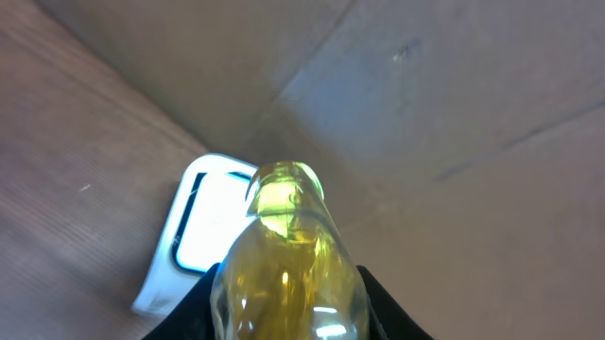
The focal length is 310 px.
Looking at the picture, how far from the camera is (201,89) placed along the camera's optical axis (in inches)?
11.93

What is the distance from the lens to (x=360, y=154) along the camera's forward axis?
27.0 cm

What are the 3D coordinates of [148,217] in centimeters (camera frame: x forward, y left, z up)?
(27.9, 13.8, -4.5)

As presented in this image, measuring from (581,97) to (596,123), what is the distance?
2.0 centimetres

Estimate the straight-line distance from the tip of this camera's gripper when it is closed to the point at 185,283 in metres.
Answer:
0.153

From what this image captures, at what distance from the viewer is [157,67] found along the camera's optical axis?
12.26 inches

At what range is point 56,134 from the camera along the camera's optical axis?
0.269 m

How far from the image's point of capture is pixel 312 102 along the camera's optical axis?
0.257 m

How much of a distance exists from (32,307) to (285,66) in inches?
9.98

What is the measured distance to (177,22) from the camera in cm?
26.4

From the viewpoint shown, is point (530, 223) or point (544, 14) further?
point (530, 223)

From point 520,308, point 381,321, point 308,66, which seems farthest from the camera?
point 520,308

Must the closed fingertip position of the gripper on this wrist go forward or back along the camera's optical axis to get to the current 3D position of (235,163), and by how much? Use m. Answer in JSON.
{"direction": "forward", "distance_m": 0.149}

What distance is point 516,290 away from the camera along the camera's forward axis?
0.961ft

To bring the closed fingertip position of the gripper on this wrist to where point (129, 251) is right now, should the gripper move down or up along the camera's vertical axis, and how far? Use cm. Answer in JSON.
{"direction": "down", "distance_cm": 3.6}

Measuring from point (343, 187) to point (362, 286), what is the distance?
23.0 centimetres

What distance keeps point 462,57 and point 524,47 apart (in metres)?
0.031

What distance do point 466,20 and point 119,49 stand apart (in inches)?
12.70

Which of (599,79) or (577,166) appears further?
(577,166)

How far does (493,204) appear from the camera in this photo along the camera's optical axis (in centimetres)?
24.5

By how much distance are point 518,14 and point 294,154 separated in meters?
0.200

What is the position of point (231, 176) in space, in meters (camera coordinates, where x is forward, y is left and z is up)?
(0.241, 0.054, -0.006)

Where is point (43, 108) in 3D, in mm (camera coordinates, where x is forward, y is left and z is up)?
(273, 231, 54)

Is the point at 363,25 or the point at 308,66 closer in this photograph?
the point at 363,25

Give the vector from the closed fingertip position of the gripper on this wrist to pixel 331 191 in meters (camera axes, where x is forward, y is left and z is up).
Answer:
(0.222, -0.033, 0.011)

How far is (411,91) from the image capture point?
21.5 centimetres

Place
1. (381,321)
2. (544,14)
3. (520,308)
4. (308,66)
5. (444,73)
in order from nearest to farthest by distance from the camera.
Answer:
(381,321)
(544,14)
(444,73)
(308,66)
(520,308)
